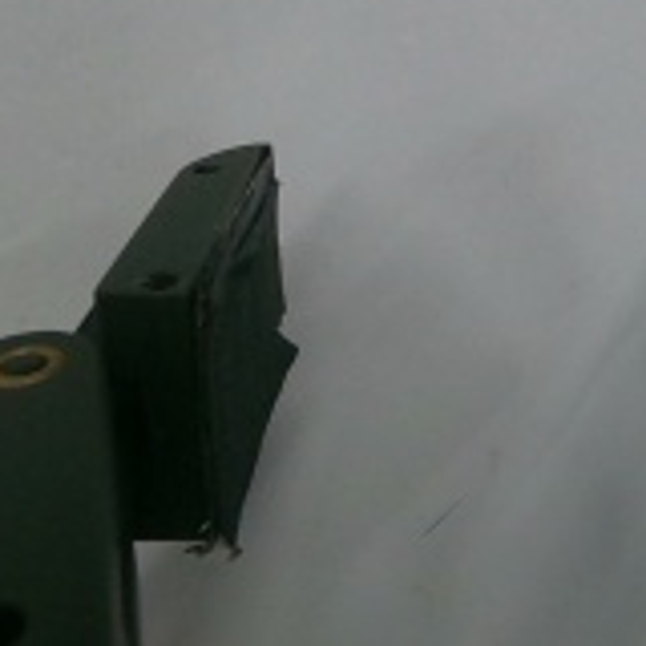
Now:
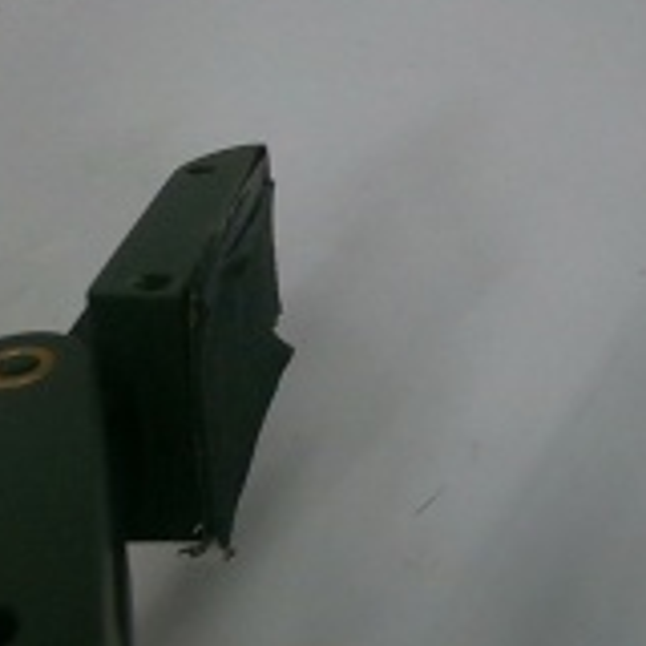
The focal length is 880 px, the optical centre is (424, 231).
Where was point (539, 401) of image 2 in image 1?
[558, 411]
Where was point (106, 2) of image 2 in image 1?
out of view
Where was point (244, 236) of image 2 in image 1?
on the gripper
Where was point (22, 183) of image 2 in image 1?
out of view
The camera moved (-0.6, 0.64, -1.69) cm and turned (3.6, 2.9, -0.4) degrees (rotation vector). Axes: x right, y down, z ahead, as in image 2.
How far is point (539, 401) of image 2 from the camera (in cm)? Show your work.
Match in image 1: (558, 411)
Lens distortion: small
Without the rotation = (558, 411) rotated by (-3.6, -2.9, 0.4) degrees = (513, 469)
Disparity in y = 469 - 401 = 68 px
Pixels from centre = 469 - 231 = 238 px
Depth = (focal length * move down - pixels from centre * move ahead) / disparity = (880 * 0.64 - 238 * (-1.69)) / 68 = (563.2 - (-402.22)) / 68 = 965.42 / 68 = 14.2 cm
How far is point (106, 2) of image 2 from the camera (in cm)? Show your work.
Match in image 1: out of view, so can't triangulate
Depth ~ 14.8 cm
